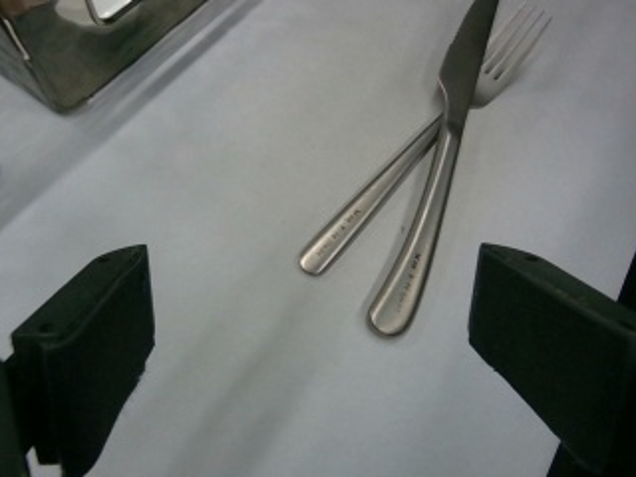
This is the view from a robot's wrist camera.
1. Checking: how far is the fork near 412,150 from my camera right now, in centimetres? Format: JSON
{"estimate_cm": 22.1}
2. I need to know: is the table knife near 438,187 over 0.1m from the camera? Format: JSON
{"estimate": true}
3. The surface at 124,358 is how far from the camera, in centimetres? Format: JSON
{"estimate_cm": 8.1}
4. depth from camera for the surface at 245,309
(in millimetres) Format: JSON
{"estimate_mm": 179}
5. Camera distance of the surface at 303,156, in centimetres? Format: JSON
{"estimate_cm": 21.4}
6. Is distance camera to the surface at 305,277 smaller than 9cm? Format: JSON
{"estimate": false}
